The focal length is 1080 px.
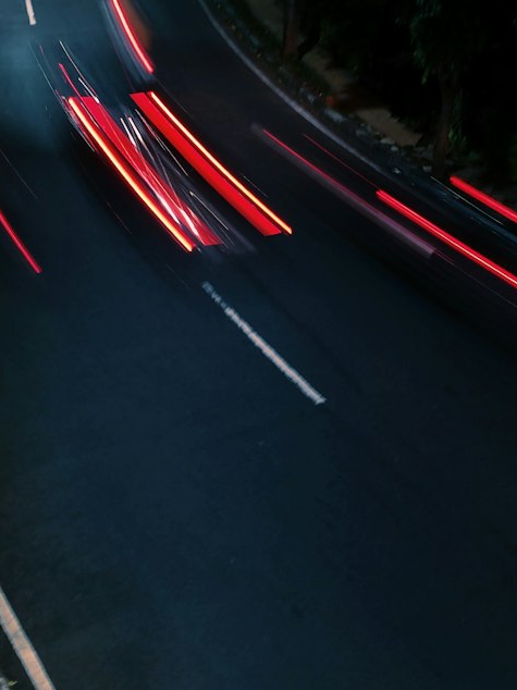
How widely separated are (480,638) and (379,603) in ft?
3.10

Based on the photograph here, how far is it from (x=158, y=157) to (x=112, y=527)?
8.42 metres

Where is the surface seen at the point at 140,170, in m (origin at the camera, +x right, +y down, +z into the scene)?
(-1.95, -2.89, 17.62)

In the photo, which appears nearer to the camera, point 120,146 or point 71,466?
point 71,466

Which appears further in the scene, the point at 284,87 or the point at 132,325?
the point at 284,87

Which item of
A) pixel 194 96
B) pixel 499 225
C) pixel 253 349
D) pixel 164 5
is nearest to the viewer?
pixel 253 349

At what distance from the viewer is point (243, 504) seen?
11477 mm

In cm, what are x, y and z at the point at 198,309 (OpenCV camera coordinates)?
(-80, -48, 1434)

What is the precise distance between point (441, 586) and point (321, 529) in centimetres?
129

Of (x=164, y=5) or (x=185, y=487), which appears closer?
(x=185, y=487)

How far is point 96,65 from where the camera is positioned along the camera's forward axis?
2116cm

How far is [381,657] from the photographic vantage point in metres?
10.0

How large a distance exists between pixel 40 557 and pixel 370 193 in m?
8.69

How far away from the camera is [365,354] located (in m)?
13.6

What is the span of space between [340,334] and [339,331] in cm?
7

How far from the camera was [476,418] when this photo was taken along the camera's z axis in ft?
41.6

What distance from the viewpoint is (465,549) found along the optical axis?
11086 mm

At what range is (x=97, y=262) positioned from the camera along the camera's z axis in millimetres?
15311

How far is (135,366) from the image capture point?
13.4m

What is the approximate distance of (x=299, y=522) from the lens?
37.1ft

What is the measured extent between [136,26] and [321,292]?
36.2ft

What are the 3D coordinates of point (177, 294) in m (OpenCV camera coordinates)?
(-1.10, -0.69, 14.66)

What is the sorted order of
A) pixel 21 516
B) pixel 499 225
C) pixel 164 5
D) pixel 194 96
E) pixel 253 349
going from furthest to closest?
pixel 164 5 → pixel 194 96 → pixel 499 225 → pixel 253 349 → pixel 21 516
